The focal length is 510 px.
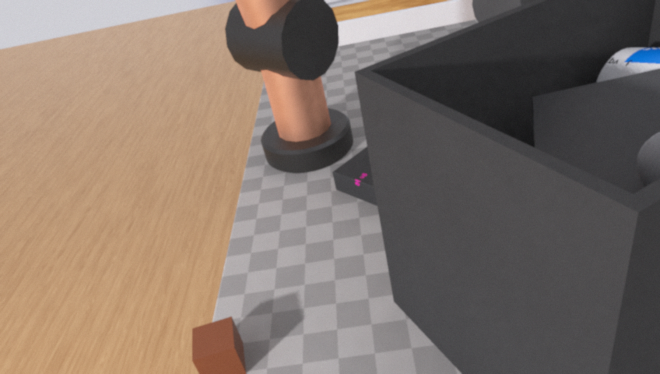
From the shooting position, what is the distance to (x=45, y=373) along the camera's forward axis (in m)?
1.417

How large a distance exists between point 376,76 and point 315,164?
33.8cm

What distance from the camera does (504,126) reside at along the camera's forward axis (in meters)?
0.418

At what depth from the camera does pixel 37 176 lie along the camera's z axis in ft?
8.033

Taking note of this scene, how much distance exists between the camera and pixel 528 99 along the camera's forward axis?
41.7 cm

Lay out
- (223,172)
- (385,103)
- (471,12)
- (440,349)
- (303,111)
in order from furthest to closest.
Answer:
1. (223,172)
2. (471,12)
3. (303,111)
4. (440,349)
5. (385,103)

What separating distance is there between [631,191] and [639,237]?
5.16 inches

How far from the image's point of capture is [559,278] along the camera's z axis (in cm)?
23.6

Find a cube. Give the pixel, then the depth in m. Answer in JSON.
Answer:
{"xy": [218, 348], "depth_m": 0.409}

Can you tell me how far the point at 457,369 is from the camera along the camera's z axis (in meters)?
0.392

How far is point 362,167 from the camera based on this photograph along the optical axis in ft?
1.965

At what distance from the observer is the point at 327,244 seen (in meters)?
0.541

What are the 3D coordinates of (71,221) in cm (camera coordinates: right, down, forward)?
(-103.6, 13.9, 205.2)

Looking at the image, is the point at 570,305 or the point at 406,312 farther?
the point at 406,312

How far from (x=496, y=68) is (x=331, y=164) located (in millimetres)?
311

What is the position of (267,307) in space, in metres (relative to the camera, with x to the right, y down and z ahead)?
(-0.059, 0.113, 0.483)

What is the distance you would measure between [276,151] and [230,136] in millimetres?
1802

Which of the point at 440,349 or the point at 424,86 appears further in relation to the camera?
the point at 440,349
